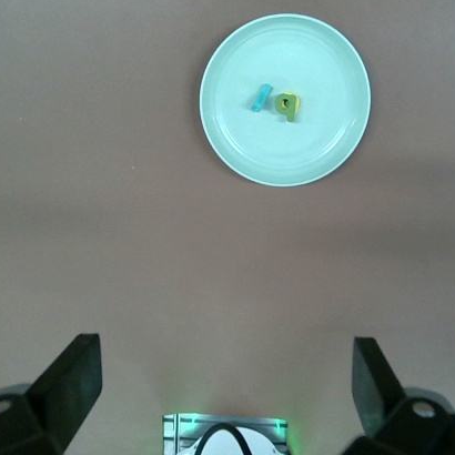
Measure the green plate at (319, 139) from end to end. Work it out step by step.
True size ≈ 20.0 cm
Opposite edges: (285, 14), (285, 186)
Size in the image = 186 - 14 = 172 px
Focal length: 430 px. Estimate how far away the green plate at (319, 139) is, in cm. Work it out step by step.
Depth = focal length · true size / size in the image = 430 · 20.0 / 172 = 50.0 cm
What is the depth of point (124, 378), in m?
0.65
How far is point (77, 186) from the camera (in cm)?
55.4
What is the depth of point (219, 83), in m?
0.50
